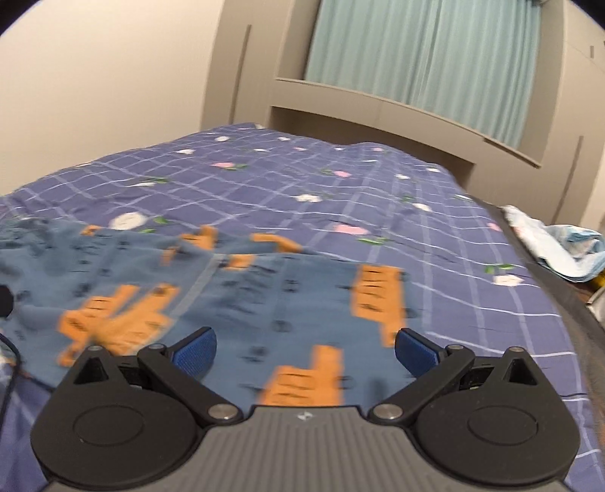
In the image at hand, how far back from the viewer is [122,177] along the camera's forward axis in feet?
1.351

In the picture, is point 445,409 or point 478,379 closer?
point 445,409

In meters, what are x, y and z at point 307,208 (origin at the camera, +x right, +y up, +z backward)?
(0.003, 0.079, -0.409)

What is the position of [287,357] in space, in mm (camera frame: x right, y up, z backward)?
(-11, -59, -168)

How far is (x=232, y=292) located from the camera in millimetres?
200

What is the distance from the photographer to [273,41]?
1418 millimetres

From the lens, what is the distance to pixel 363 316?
0.203 m

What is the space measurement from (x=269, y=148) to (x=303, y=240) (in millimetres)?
599

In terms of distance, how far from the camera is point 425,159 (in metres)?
1.633

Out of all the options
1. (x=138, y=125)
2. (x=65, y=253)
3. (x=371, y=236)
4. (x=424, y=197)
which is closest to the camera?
(x=65, y=253)

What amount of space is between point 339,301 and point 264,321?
0.197 feet

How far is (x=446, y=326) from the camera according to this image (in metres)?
0.223

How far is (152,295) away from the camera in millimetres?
189

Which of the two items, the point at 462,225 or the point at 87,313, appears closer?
the point at 87,313

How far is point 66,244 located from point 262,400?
0.252 meters

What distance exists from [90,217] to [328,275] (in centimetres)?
30.3

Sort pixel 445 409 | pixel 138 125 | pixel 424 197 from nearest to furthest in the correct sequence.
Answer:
pixel 445 409 < pixel 424 197 < pixel 138 125

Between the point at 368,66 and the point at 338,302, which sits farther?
the point at 368,66

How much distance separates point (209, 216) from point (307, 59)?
7.126 ft

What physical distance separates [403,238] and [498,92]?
2.161 metres

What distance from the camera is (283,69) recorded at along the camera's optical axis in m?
1.607

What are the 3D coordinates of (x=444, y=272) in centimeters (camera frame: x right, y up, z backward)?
(16.9, -1.2, -31.2)

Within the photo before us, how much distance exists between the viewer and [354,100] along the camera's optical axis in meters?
1.500
